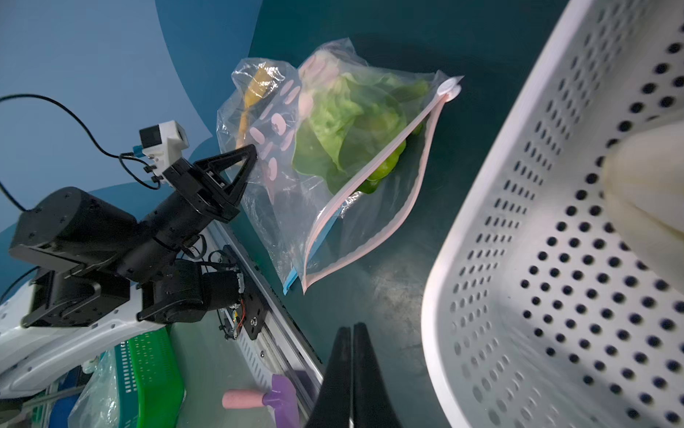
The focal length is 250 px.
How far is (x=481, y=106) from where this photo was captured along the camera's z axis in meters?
0.223

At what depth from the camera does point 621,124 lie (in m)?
0.161

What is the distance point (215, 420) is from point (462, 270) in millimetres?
600

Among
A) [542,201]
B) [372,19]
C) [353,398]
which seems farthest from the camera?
[372,19]

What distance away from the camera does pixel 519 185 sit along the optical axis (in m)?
0.157

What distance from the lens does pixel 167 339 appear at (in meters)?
0.710

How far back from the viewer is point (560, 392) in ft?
0.577

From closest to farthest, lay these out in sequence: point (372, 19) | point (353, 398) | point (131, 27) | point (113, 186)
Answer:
point (353, 398)
point (372, 19)
point (131, 27)
point (113, 186)

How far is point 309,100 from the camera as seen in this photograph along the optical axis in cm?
24.8

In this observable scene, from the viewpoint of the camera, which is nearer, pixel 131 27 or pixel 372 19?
pixel 372 19

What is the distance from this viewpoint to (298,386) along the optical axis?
1.192 feet

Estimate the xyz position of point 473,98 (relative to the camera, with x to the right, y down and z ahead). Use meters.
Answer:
(0.125, -0.102, 0.227)

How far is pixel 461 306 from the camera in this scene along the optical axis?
17.4 centimetres

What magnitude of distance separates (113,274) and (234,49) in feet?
1.808

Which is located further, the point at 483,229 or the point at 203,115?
the point at 203,115

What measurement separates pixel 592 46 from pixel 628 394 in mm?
198

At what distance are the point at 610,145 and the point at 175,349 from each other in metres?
0.943

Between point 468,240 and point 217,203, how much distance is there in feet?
0.908

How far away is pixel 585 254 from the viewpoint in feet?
0.556

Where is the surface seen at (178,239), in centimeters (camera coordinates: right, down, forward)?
(-19.4, 2.7, 29.5)

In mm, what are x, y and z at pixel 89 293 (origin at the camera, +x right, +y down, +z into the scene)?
(-271, 79, 270)

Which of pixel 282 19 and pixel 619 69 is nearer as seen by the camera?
pixel 619 69

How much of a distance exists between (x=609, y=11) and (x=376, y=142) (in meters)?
0.153
